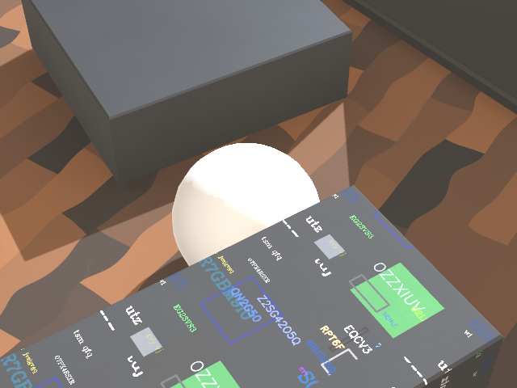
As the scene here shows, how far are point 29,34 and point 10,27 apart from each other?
0.025 meters

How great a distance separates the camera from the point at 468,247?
0.384 meters

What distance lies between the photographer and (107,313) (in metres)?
0.246

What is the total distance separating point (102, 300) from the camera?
36.7 centimetres

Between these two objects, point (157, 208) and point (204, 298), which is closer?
point (204, 298)

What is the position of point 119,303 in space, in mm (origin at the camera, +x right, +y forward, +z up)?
(-37, 248, -29)

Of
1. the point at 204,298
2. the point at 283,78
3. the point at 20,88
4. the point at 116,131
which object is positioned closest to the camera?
the point at 204,298

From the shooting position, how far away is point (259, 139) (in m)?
0.428

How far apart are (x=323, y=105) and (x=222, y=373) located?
229 millimetres

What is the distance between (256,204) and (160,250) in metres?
0.069

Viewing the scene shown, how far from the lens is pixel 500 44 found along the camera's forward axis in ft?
1.514

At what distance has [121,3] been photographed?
433mm

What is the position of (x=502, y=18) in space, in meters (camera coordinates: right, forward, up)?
(0.123, 0.476, 0.089)

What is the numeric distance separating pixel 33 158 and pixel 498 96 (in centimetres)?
21.6

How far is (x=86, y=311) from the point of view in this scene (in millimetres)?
364

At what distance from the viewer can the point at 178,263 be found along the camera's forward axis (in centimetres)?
37.9

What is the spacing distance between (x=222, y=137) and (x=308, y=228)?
16.2 cm

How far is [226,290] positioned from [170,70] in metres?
0.171

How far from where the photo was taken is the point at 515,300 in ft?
1.202

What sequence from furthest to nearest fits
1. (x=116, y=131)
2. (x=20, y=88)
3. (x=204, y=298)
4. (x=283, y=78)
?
1. (x=20, y=88)
2. (x=283, y=78)
3. (x=116, y=131)
4. (x=204, y=298)

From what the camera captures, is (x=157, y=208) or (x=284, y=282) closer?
(x=284, y=282)

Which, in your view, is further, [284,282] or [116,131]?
[116,131]

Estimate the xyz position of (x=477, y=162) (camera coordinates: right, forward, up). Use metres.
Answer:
(0.097, 0.418, 0.014)
